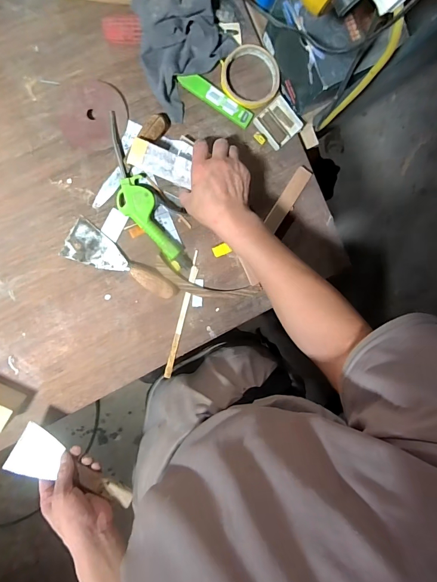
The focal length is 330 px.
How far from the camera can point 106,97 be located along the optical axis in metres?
0.496

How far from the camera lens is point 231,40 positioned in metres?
0.502

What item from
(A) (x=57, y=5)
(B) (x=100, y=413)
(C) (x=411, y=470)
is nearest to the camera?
(C) (x=411, y=470)

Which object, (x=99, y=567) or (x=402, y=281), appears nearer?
(x=99, y=567)

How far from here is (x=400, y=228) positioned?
1498 millimetres

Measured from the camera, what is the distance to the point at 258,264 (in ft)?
1.419

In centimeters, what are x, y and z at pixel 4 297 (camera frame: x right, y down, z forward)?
(-33.4, 1.0, 52.1)

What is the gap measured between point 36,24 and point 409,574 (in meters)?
0.708

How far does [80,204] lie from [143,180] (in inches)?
4.12

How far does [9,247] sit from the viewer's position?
1.689 ft

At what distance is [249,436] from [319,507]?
0.364 feet

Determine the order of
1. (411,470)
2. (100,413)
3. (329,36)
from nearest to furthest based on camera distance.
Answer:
(411,470), (329,36), (100,413)

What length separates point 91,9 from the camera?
48.7cm

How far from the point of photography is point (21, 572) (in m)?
1.529

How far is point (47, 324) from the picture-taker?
0.535 metres

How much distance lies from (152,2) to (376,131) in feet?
4.352

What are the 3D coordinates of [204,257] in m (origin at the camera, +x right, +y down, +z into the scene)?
(-0.023, -0.055, 0.550)

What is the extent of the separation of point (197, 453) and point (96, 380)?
0.892 feet

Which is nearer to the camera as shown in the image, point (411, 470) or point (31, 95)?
point (411, 470)

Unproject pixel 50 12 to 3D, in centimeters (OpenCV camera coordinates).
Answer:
(-24.2, -40.1, 48.0)

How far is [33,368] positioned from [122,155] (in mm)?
369

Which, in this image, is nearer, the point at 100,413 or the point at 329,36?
the point at 329,36

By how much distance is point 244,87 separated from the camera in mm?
533
